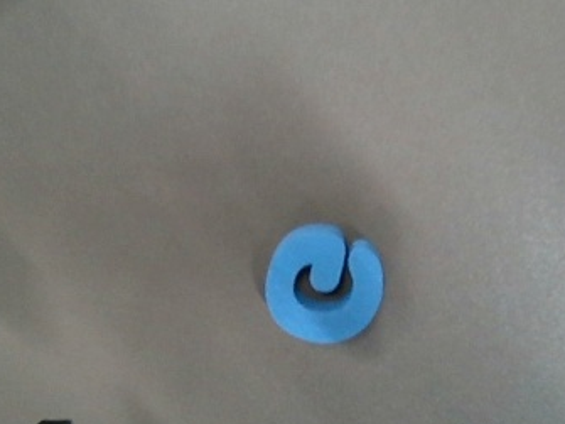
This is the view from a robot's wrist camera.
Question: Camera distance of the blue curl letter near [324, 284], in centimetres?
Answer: 17.7 cm

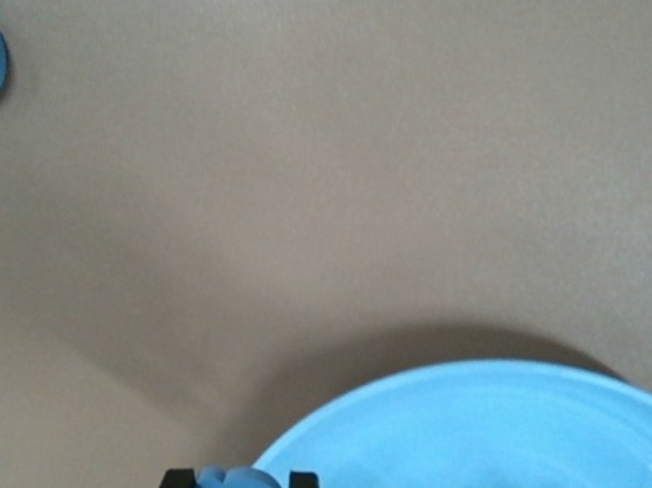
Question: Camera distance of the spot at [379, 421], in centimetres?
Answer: 21.5 cm

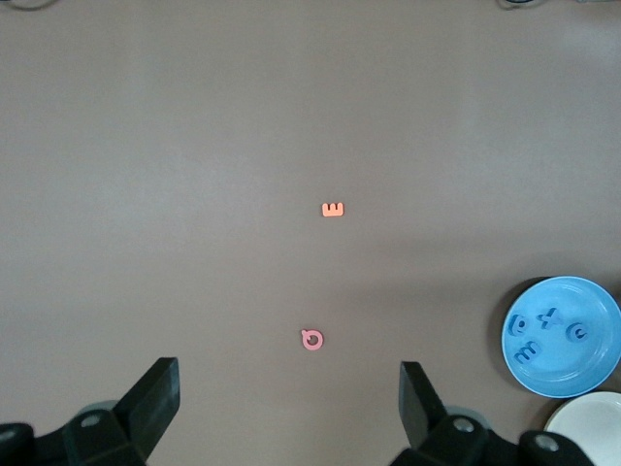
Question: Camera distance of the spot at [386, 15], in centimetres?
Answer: 58.4 cm

